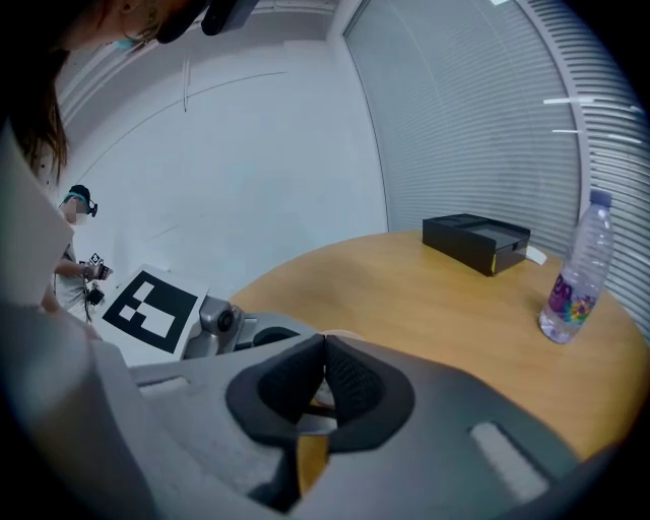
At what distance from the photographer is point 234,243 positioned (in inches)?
42.12

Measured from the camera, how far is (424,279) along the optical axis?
0.288 m

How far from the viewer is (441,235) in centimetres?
36.4

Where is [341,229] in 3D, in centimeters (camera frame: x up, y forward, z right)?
(23.9, 120.9, 12.5)

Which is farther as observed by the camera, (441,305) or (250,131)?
(250,131)

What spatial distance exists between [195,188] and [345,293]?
4.401ft

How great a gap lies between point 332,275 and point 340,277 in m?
0.027

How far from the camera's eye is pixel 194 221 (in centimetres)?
96.2

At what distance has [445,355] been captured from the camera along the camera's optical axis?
13.8 cm

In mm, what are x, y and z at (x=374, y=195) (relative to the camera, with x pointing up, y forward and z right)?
(490, 1106, 372)

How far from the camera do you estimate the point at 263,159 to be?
0.961 metres

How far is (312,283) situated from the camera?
1.234 feet

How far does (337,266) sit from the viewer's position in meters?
0.438

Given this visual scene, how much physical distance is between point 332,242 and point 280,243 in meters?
0.407

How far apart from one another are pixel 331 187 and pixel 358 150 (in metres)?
0.366

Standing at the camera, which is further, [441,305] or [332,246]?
[332,246]

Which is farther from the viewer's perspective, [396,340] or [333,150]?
[333,150]
